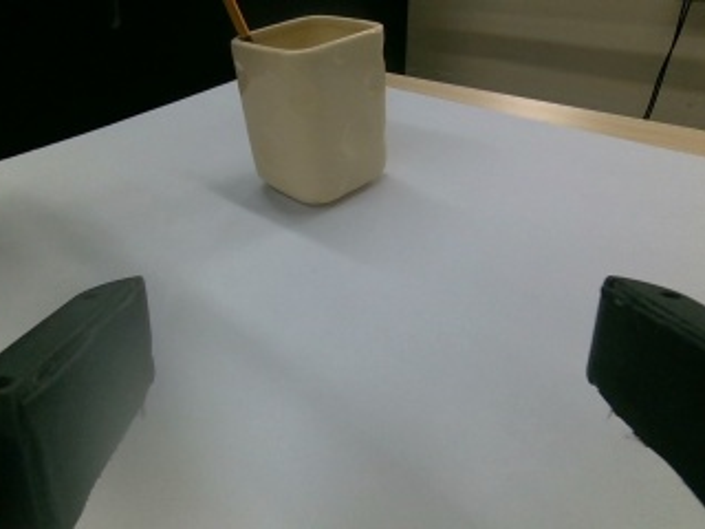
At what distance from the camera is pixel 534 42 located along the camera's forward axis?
1.378 meters

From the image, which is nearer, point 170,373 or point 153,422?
point 153,422

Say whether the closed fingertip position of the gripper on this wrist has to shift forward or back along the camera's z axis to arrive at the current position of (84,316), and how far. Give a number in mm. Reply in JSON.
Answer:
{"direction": "back", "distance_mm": 41}

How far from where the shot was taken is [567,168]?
14.25 inches

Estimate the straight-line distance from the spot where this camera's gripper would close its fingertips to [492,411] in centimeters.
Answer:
12.1

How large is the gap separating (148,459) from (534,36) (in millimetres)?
1503

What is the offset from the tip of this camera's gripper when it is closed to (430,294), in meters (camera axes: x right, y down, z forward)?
(0.040, 0.010, 0.152)

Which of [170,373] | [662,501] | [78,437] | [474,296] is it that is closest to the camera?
[78,437]

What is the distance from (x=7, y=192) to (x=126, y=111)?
21.43 inches

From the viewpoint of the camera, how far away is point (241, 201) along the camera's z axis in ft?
1.190

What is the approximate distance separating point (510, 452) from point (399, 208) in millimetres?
188

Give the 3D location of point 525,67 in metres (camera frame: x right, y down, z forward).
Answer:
(0.508, -0.582, 1.431)

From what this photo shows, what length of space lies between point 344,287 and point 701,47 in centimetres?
132.4

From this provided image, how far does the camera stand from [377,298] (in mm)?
264

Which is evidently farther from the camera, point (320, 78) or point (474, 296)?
point (320, 78)

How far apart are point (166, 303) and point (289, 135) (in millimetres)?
132

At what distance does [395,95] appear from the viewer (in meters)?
0.516

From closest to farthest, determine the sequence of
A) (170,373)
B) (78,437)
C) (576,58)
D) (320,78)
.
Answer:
1. (78,437)
2. (170,373)
3. (320,78)
4. (576,58)

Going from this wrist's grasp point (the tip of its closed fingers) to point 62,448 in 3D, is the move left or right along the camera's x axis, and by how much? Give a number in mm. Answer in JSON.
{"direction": "left", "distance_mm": 41}

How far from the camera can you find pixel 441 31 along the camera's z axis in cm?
153.8

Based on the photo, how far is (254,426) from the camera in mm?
206

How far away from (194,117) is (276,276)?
318mm

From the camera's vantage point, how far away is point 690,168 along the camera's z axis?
347mm

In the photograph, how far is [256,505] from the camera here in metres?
0.178

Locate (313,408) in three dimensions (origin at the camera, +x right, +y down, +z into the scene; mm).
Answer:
(-17, 64, 210)

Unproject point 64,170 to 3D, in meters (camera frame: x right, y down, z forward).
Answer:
(-0.275, -0.090, 0.440)
